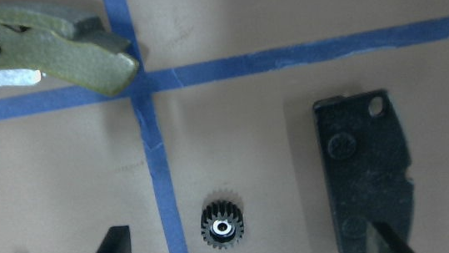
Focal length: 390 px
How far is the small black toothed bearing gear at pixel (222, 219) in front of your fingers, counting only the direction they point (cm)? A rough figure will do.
3 cm
